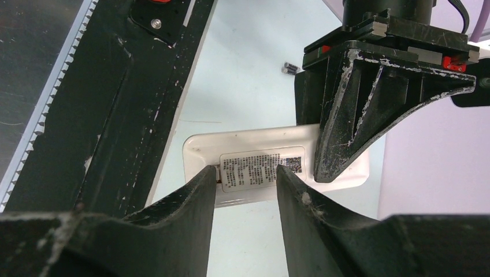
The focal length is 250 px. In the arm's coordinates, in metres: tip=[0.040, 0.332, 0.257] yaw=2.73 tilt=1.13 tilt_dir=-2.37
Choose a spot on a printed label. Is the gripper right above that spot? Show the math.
Printed label: pixel (249, 167)
Where the gripper would land: (241, 168)
Offset right in the image ≈ 0.004 m
Offset up in the image ≈ 0.000 m
Image right, in the arm's axes = (cos(yaw), sin(yaw)) = (cos(2.73), sin(2.73)) = (-0.916, 0.400)
Image up, in the arm's axes = (-sin(yaw), cos(yaw)) = (-0.400, -0.916)
Move = offset right × image right + offset up × image up = 0.004 × (-0.916, 0.400) + 0.000 × (-0.400, -0.916) = (-0.004, 0.002) m
Target = tip + move = (0.040, 0.332) + (-0.004, 0.002) = (0.036, 0.334) m
Distance to move = √((-0.004)² + 0.002²) = 0.004 m
Lined up (within 0.02 m)? 0.004 < 0.02, so yes
